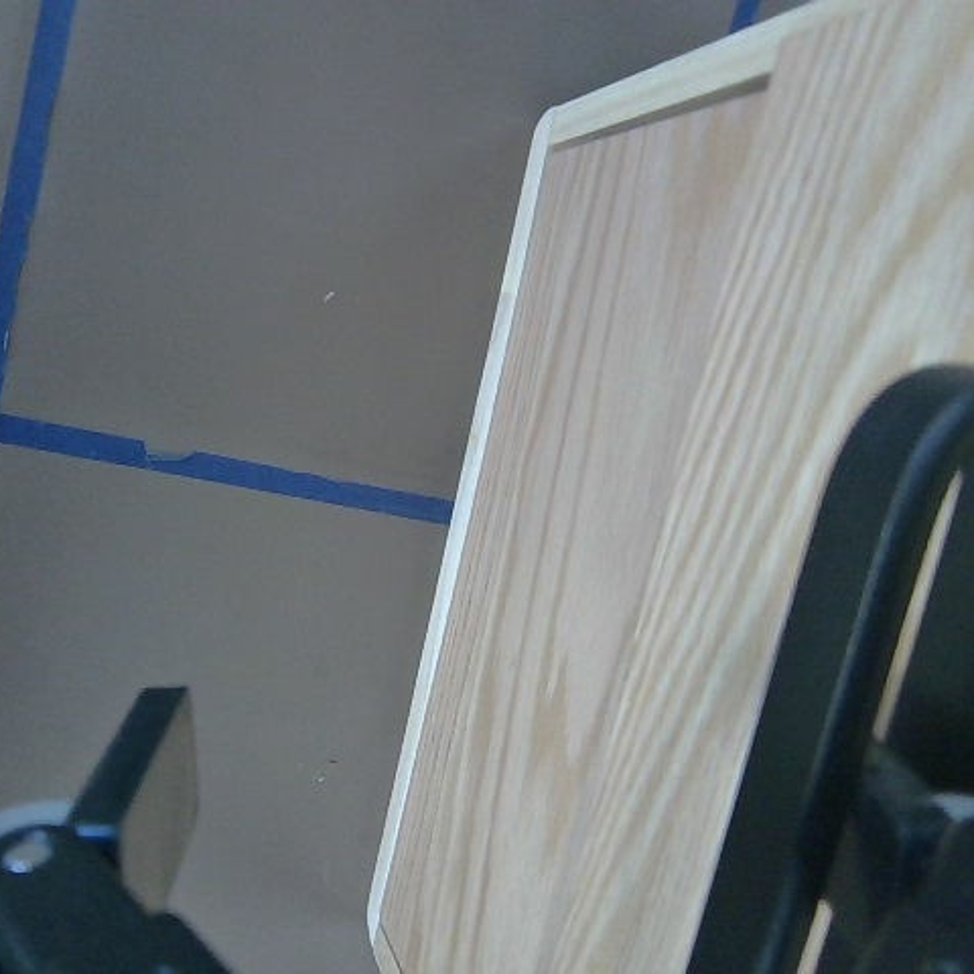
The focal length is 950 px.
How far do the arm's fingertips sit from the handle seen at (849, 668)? About 65 millimetres
